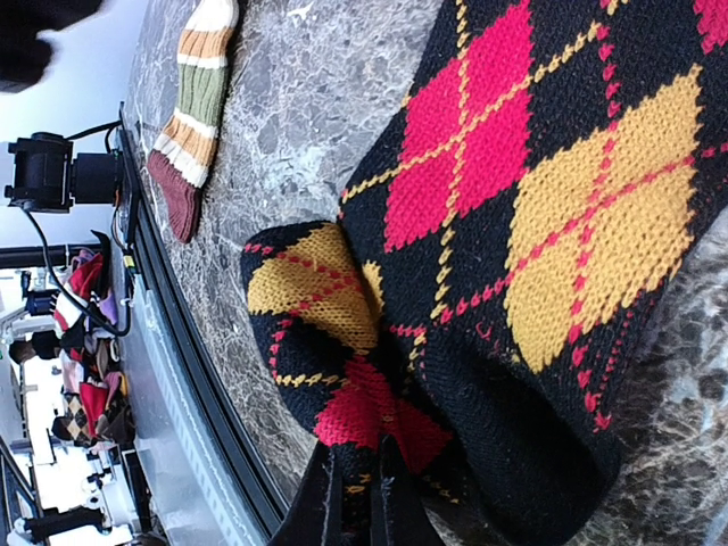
Q: Depth reading at point (x=134, y=160) (inches)? No need to be exact. Digits only.
A: 15
Q: What's the z-distance of point (x=134, y=38) from the camera (inches)? No need to be exact. Digits only.
A: 18
Q: What distance is point (x=83, y=179) from the camera at (inches)? No need to be exact. Digits only.
A: 14
Q: Tell me if point (x=438, y=30) is beyond 2 inches from the camera.
A: yes
Q: How far off is point (x=134, y=38) from point (x=438, y=30) (inches)? No need to be exact. Digits only.
A: 24
Q: Estimate the extra distance from the camera to point (x=90, y=329) compared with point (x=248, y=247). [inches] No need to be exact. Digits only.
A: 17
